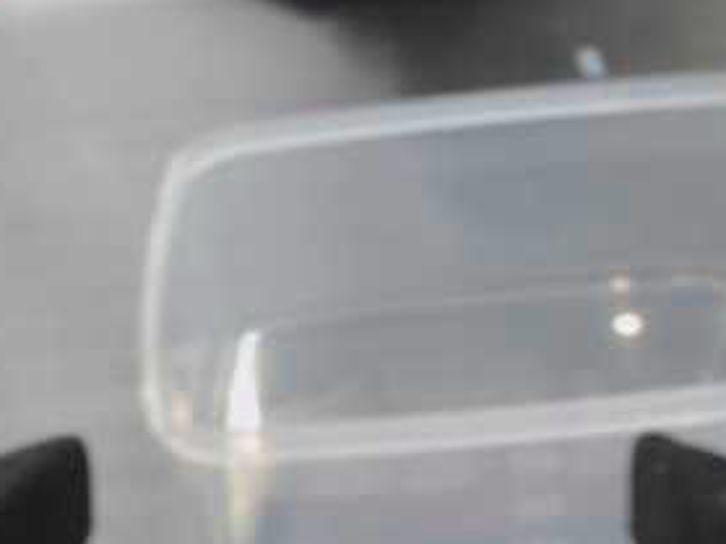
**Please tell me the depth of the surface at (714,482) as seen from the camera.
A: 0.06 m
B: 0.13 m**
B

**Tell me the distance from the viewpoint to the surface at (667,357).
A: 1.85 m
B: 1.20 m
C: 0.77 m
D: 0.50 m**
D

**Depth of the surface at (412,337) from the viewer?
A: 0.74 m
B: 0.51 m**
B

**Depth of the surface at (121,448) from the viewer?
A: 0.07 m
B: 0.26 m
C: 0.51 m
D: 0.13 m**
C

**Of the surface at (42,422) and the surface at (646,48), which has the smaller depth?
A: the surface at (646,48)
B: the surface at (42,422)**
B

